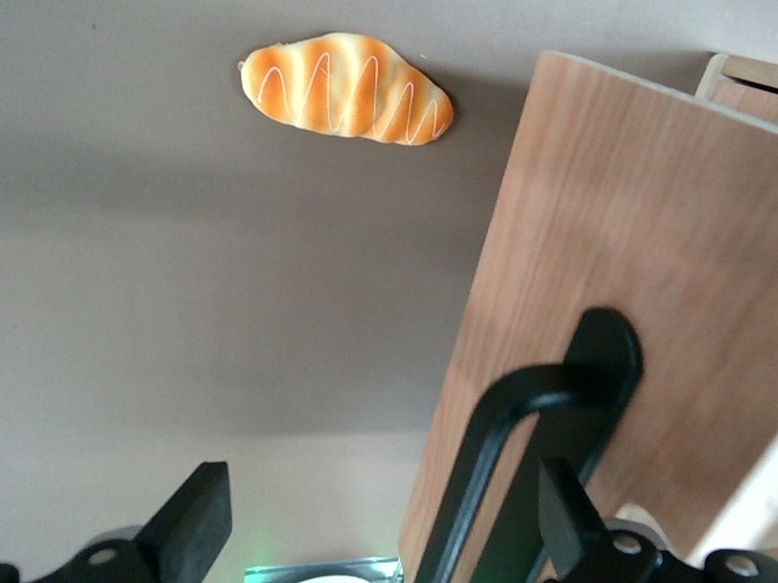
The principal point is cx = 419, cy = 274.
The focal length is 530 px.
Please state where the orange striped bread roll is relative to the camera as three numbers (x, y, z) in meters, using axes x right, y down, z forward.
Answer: [-0.043, -0.111, 0.310]
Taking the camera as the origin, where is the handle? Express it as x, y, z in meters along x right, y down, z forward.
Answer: [0.020, 0.042, 0.151]
